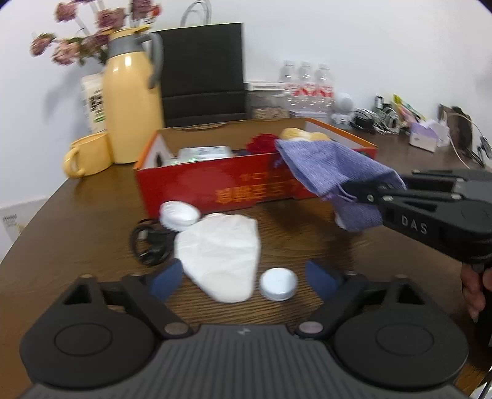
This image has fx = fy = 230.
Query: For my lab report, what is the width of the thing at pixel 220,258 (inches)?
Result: 3 in
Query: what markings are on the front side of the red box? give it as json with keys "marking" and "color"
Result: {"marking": "written characters", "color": "gold"}
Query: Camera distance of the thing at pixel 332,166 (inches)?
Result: 8 in
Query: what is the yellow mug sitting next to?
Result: it's next to the tall yellow pitcher with the grey handle.
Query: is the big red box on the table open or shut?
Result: it's open at the top, with things inside it.
